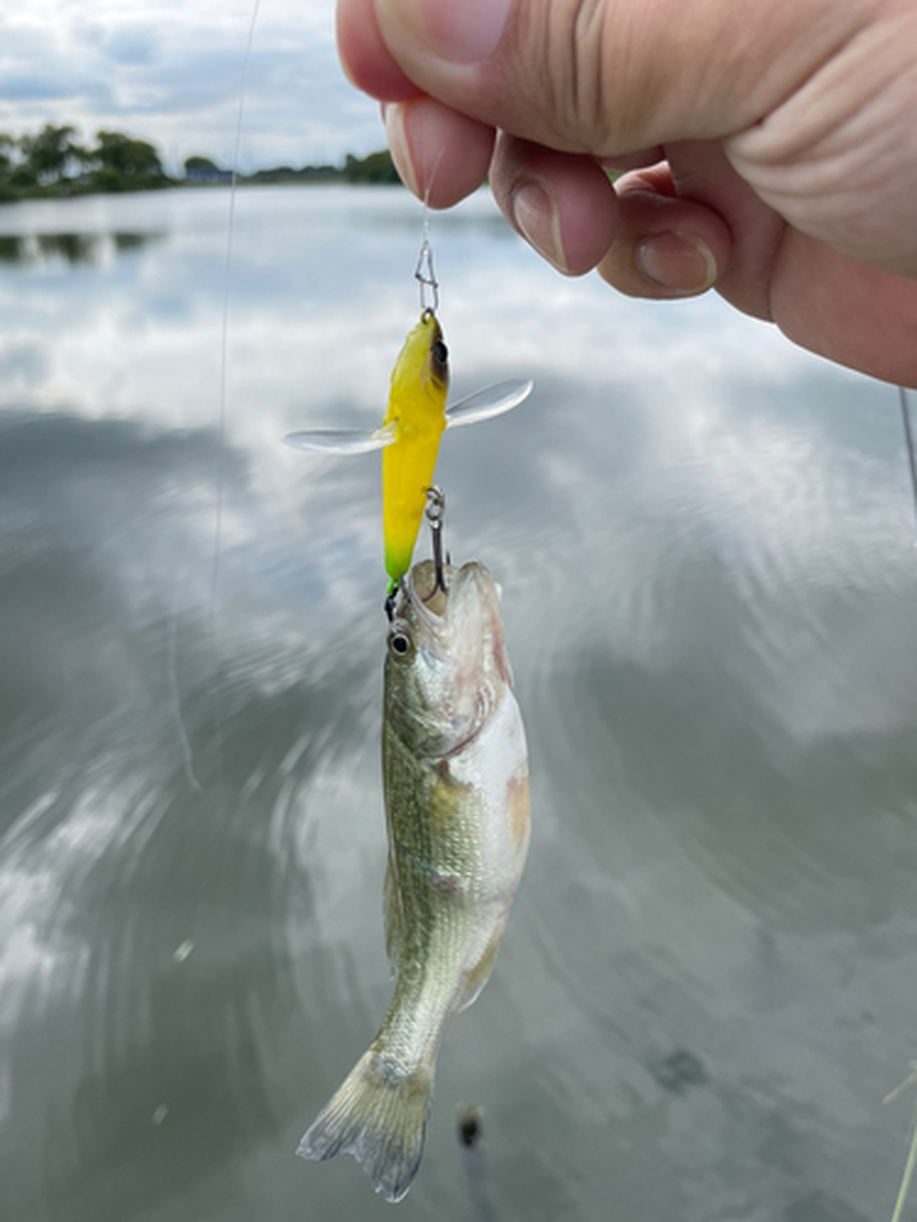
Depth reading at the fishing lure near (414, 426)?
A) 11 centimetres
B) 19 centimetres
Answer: B
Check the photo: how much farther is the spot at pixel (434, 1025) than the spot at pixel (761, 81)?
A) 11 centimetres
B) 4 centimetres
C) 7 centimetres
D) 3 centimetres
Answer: B
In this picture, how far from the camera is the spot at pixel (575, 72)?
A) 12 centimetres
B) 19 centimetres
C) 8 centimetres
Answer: B
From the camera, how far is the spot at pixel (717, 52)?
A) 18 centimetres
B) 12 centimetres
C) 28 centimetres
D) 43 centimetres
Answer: A
